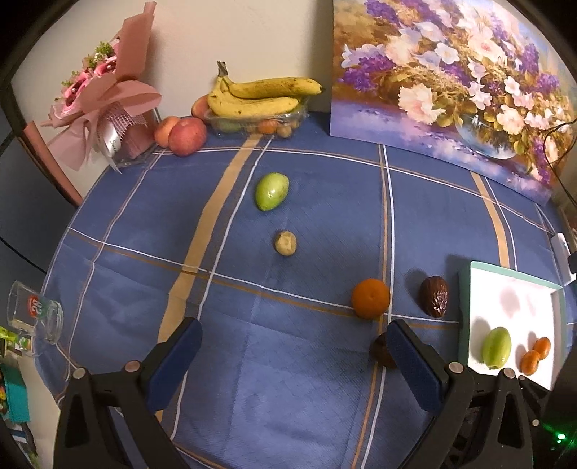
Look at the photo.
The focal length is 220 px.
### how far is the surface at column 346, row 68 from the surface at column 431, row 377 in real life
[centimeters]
around 38.2 centimeters

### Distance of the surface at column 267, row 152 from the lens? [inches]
around 13.0 inches

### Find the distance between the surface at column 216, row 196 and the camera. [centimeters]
around 28.8 centimeters

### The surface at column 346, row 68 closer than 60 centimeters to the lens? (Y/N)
Y

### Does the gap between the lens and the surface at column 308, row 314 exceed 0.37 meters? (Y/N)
N

